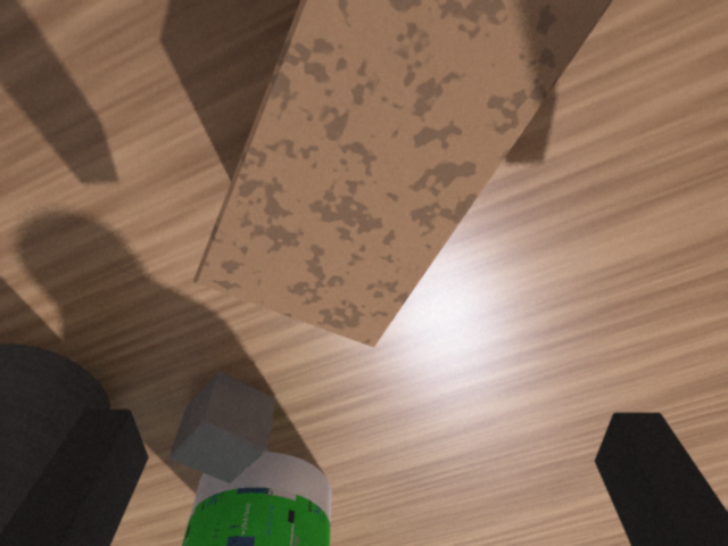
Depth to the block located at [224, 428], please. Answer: It's about 15.1 cm away.
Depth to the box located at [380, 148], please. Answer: It's about 8.0 cm away.
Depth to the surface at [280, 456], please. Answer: It's about 19.1 cm away.
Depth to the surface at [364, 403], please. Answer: It's about 17.7 cm away.
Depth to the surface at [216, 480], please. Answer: It's about 18.5 cm away.
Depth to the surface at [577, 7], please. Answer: It's about 6.9 cm away.
